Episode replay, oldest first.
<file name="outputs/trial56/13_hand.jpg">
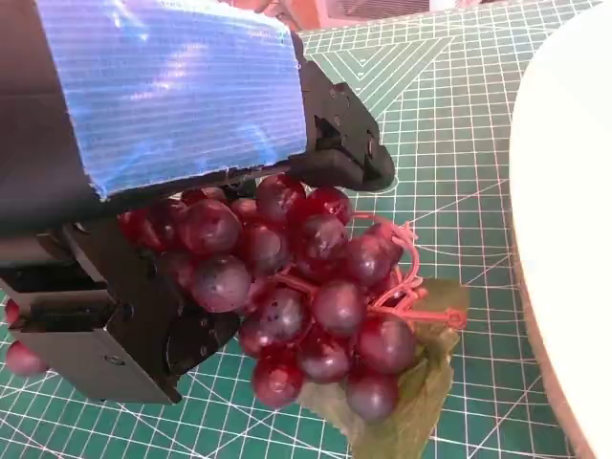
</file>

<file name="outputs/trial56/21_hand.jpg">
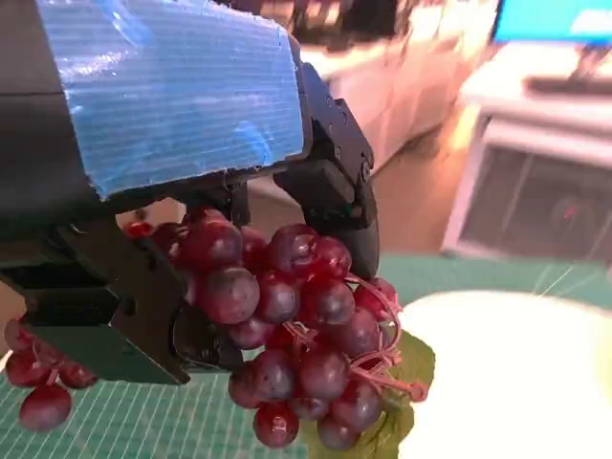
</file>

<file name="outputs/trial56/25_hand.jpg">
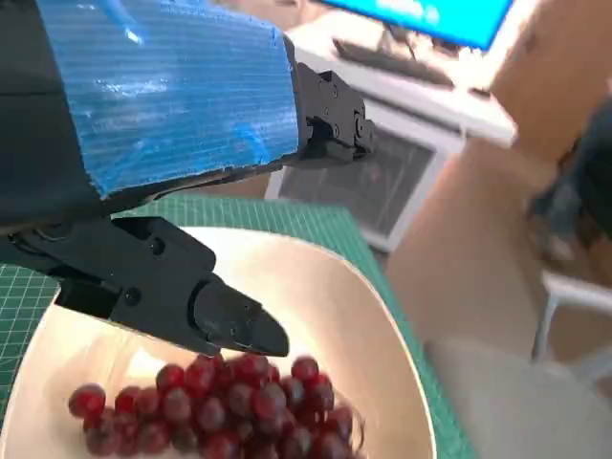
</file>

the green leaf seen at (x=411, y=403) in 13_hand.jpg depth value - 12 centimetres
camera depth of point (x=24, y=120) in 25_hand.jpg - 5 centimetres
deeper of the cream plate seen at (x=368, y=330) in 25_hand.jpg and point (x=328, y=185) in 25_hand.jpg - point (x=328, y=185) in 25_hand.jpg
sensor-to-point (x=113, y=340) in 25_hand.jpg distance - 25 centimetres
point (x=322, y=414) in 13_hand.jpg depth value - 13 centimetres
